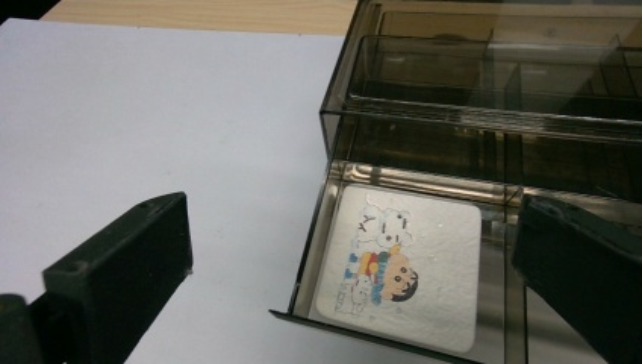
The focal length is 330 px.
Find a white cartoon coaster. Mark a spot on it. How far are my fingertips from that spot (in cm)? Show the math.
Where the fingertips would meet: at (346, 200), depth ≈ 11.2 cm
White cartoon coaster: at (397, 284), depth ≈ 12.3 cm
Forward = object depth - fingertip depth = 12.3 - 11.2 = 1.1 cm
Right of the fingertips ≈ 2.0 cm
Down from the fingertips ≈ 3.2 cm
Total distance = √(forward² + right² + down²) = √(1.1² + 2.0² + 3.2²) = 3.9 cm
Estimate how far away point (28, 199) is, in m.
0.27
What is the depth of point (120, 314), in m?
0.06
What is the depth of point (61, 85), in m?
0.34
